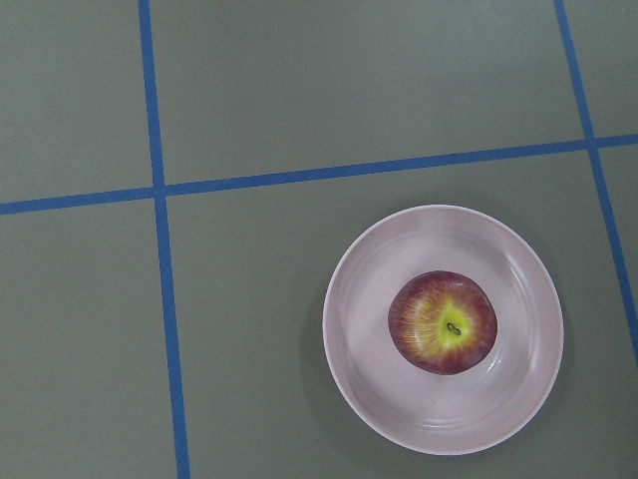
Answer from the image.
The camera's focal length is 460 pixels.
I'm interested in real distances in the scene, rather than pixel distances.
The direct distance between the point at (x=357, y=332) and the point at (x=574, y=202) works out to 24 centimeters.
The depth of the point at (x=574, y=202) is 43 centimeters.
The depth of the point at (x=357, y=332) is 39 centimeters.
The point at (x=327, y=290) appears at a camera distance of 37 centimeters.
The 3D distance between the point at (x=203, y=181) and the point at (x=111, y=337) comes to 15 centimeters.
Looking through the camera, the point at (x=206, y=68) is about 42 centimeters away.
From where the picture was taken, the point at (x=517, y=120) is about 43 centimeters away.
